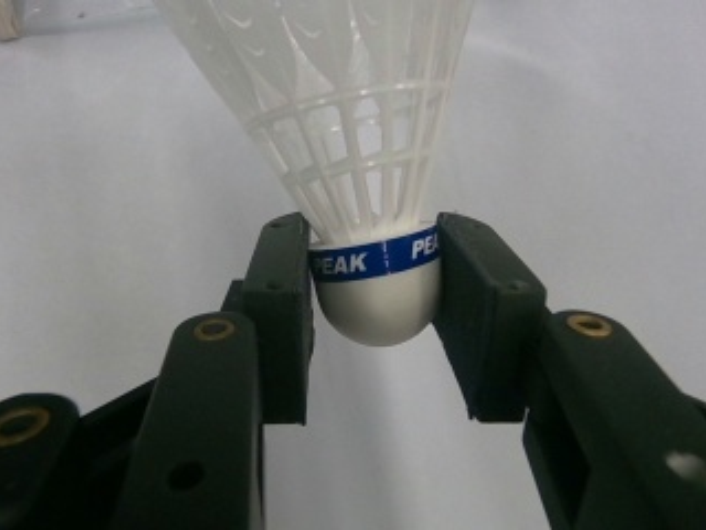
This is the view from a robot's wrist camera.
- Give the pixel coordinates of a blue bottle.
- I can't answer that: there isn't a blue bottle in the photo.
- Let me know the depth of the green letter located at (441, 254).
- I can't spot any green letter.
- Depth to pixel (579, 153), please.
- Maybe 0.189 m.
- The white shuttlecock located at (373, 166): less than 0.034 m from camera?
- No
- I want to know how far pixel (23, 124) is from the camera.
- Maybe 0.179 m.
